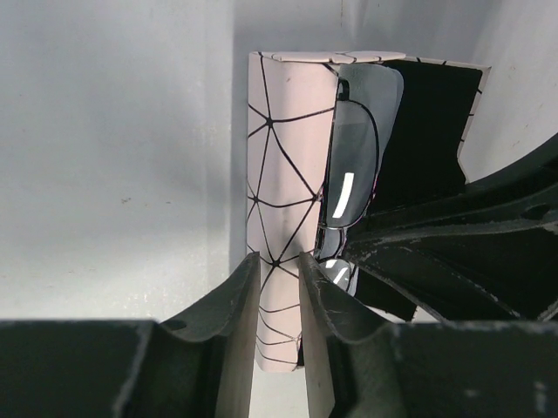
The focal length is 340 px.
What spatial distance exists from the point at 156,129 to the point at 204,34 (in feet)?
0.121

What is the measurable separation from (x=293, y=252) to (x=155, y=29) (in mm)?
96

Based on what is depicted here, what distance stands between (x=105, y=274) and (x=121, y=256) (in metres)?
0.011

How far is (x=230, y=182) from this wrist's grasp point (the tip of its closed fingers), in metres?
0.037

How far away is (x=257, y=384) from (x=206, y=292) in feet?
0.359

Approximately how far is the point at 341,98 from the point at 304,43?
0.027m

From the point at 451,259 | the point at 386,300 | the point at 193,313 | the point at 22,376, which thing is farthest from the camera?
the point at 386,300

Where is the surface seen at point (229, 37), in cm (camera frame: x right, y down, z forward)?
(-1.8, -6.2, 12.0)

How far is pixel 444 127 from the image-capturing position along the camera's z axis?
15.9 cm

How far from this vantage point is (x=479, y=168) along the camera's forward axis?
238 mm

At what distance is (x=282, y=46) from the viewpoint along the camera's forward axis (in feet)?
0.427

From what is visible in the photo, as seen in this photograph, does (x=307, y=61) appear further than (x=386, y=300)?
No

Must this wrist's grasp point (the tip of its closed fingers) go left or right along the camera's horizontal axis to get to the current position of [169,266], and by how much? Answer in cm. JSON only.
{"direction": "left", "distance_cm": 5.0}

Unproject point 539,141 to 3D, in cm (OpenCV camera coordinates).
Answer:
(19.7, -5.4, 25.9)

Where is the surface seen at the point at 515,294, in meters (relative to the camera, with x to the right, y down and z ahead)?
(0.094, 0.034, 0.136)

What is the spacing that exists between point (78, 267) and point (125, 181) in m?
0.041

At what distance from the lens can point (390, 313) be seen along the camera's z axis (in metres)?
0.218

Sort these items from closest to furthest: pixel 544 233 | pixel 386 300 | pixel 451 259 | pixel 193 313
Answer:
pixel 193 313 < pixel 544 233 < pixel 451 259 < pixel 386 300

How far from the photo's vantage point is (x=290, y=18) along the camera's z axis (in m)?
0.126

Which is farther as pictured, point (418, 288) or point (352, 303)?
point (418, 288)

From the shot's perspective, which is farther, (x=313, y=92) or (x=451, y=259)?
(x=451, y=259)

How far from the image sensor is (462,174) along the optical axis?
6.52 inches

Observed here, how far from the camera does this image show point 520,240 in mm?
129

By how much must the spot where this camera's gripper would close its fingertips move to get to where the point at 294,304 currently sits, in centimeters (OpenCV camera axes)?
(0.8, 2.7, 1.3)

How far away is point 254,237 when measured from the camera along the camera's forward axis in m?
0.153

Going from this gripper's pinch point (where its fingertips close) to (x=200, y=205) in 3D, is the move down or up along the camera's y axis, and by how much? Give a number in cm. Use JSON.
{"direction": "up", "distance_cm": 2.1}

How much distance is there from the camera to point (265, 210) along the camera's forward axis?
14.0cm
